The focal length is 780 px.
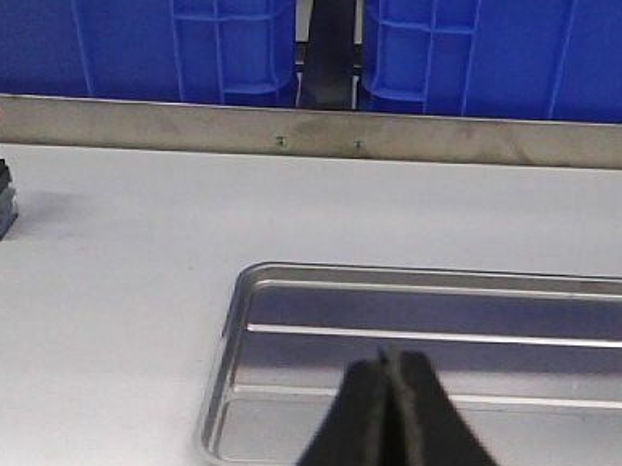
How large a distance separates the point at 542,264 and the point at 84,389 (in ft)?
0.832

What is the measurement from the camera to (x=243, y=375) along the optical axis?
37.1 centimetres

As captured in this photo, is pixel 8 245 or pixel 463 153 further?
pixel 463 153

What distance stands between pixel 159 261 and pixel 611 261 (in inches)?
10.27

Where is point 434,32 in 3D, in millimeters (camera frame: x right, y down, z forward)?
(81, -131, 507)

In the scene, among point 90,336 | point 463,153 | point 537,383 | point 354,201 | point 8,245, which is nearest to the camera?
point 537,383

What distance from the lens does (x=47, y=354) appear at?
392mm

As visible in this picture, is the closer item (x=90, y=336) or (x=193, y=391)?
(x=193, y=391)

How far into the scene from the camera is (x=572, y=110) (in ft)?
1.747

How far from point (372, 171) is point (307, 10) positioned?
0.194 metres

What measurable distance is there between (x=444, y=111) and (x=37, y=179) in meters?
0.276

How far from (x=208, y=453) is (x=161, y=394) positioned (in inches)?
2.04

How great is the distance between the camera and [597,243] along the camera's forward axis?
18.33 inches

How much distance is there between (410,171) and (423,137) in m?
0.026

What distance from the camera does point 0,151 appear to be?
569 mm

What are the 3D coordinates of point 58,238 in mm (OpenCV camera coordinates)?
(-146, 3, 479)

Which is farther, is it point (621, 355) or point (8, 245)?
point (8, 245)

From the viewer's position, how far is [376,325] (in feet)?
1.316

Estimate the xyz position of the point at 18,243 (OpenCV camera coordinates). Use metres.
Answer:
(-0.167, 0.005, 0.474)

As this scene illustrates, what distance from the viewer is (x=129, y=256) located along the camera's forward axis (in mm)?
462

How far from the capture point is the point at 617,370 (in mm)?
369

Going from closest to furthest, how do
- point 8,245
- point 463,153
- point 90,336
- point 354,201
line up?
point 90,336, point 8,245, point 354,201, point 463,153

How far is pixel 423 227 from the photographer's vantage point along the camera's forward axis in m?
0.484
